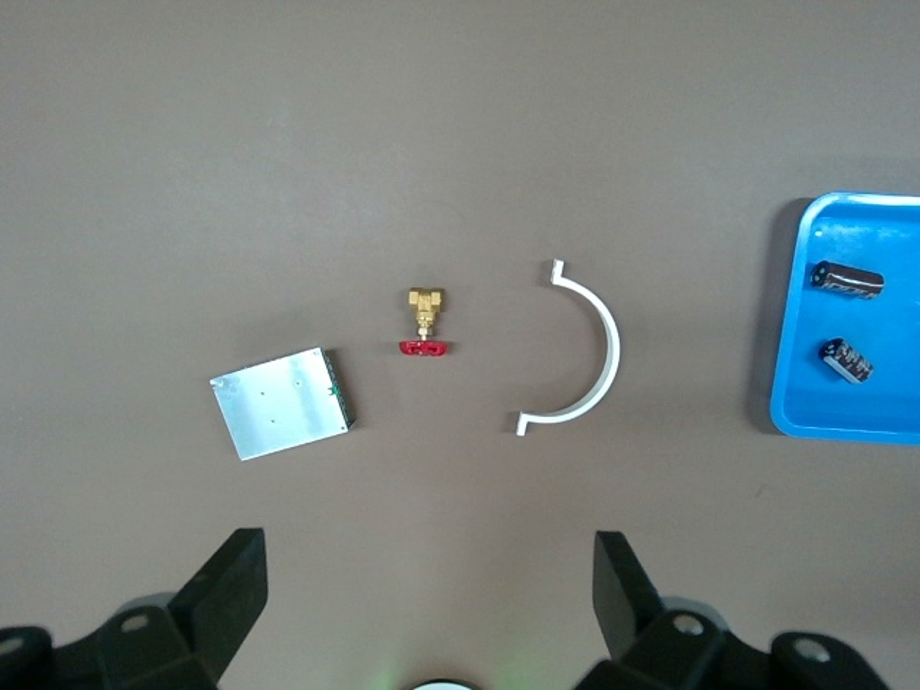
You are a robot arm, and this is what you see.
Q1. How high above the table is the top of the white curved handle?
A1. It reaches 1.1in.

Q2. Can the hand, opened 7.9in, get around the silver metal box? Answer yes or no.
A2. yes

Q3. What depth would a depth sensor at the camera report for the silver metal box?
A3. 24.0in.

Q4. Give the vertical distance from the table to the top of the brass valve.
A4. It reaches 1.1in.

